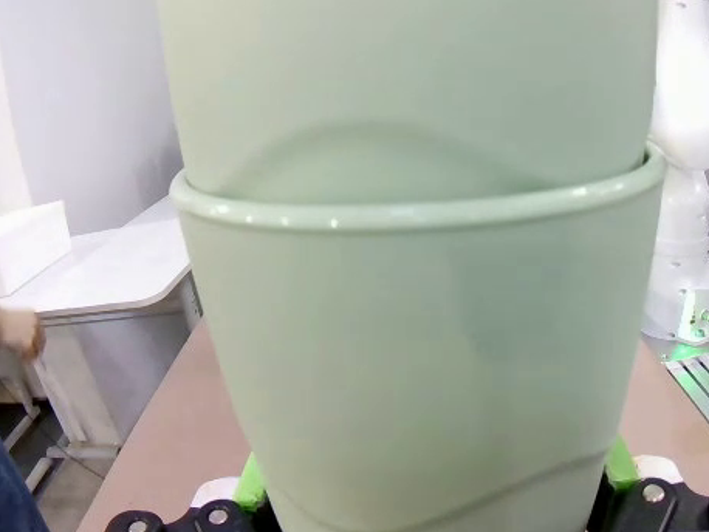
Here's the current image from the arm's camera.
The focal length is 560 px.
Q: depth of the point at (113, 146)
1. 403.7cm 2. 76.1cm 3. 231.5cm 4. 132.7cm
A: 3
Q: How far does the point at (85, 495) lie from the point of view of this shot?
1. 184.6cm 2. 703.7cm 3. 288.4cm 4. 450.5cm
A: 1
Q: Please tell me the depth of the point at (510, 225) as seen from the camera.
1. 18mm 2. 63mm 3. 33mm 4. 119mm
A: 2
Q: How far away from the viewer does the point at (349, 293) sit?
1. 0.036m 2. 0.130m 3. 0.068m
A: 3
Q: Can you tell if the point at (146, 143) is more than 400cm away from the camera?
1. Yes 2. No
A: 2
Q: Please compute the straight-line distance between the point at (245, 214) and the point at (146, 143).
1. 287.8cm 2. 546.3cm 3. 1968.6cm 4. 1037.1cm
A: 1
